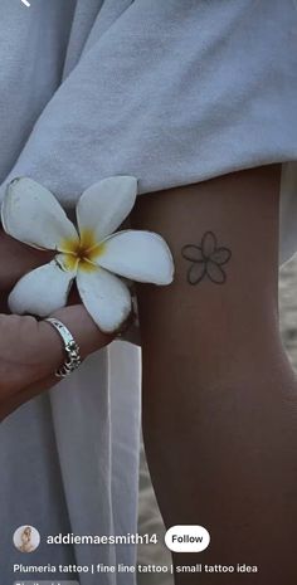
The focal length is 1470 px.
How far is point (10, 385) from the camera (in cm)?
62.0
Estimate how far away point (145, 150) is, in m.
0.635
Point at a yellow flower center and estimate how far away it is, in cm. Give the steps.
Pixel: (81, 252)
Edges: (63, 264), (97, 242)
Span in pixels = sqrt((97 - 63)^2 + (264 - 242)^2) = 40 px
Physical span ≈ 1.8 cm
Depth = focal length * physical span / span in pixels = 1470 * 1.8 / 40 = 66.2 cm
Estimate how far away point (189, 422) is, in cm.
63.2
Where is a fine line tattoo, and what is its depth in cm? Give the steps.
Pixel: (207, 259)
Edges: (198, 283), (208, 232)
Span in pixels = sqrt((208 - 198)^2 + (283 - 232)^2) = 52 px
Physical span ≈ 2.3 cm
Depth = focal length * physical span / span in pixels = 1470 * 2.3 / 52 = 65.0 cm
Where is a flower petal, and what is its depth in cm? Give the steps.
Pixel: (137, 257)
Edges: (101, 247), (173, 266)
Span in pixels = sqrt((173 - 101)^2 + (266 - 247)^2) = 74 px
Physical span ≈ 3.2 cm
Depth = focal length * physical span / span in pixels = 1470 * 3.2 / 74 = 63.6 cm
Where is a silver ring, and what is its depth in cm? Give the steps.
Pixel: (68, 349)
Edges: (58, 320), (72, 371)
Span in pixels = sqrt((72 - 58)^2 + (371 - 320)^2) = 53 px
Physical span ≈ 2.3 cm
Depth = focal length * physical span / span in pixels = 1470 * 2.3 / 53 = 63.8 cm
